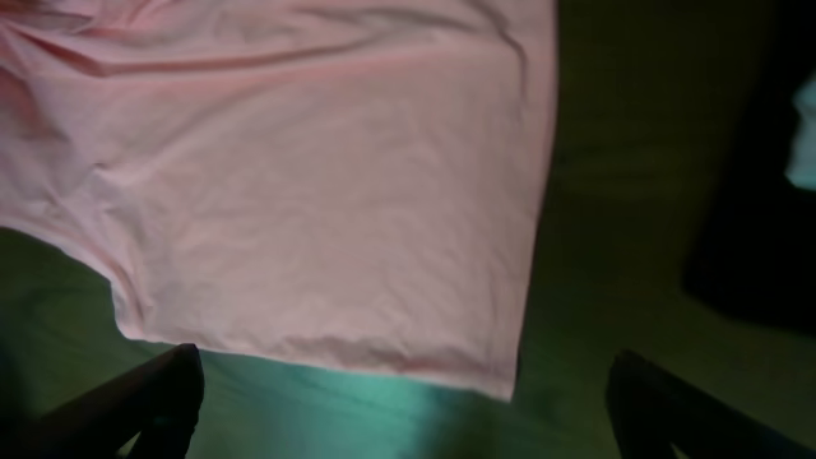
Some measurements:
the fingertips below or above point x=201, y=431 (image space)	above
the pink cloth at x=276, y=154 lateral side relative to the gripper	left
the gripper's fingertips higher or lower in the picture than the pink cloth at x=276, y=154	lower
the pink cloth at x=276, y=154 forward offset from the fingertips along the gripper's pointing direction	0.285 m
